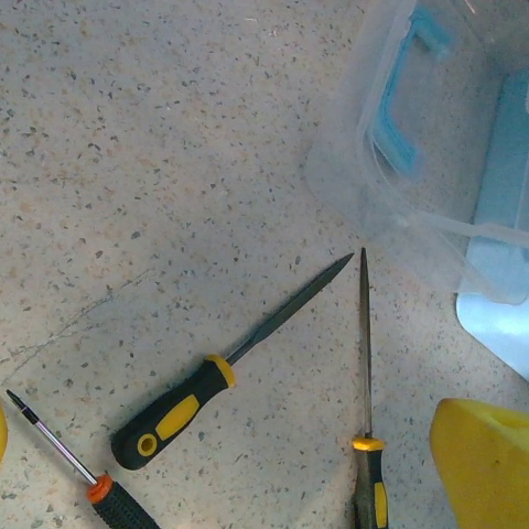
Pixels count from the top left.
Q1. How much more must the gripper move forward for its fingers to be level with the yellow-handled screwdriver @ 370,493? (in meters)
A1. Roughly 0.084m.

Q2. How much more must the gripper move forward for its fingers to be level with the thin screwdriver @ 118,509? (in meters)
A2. Roughly 0.035m.

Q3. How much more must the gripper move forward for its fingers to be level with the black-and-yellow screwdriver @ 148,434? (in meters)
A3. Roughly 0.052m.

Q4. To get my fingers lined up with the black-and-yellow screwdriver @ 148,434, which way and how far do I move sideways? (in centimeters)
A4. 2.7cm to the left.

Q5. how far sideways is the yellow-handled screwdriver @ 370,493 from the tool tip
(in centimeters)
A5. 8.5cm to the right.

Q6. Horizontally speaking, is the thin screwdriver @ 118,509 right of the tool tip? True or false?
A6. False.

